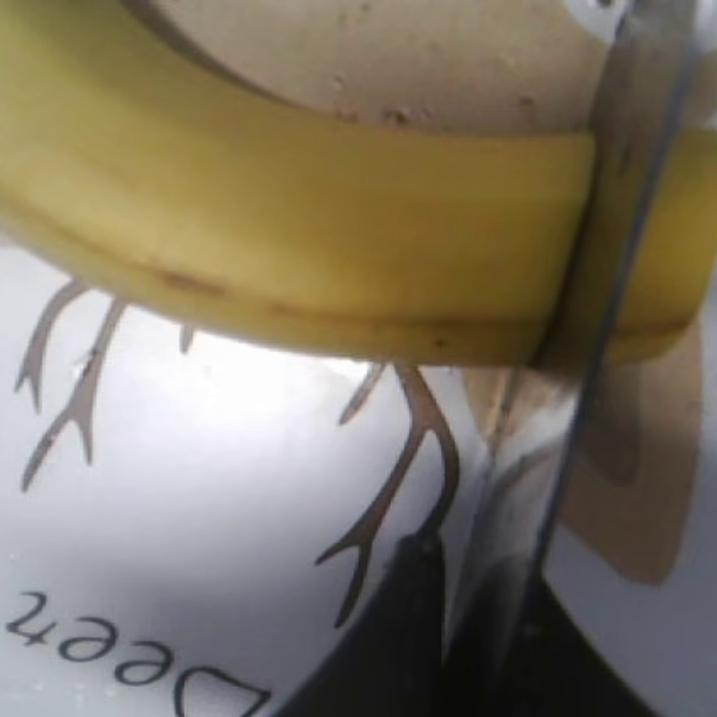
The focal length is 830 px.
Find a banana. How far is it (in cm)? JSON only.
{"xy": [256, 218], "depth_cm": 9.4}
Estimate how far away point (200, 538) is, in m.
0.133
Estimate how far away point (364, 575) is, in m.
0.135
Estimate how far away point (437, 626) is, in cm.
9.4
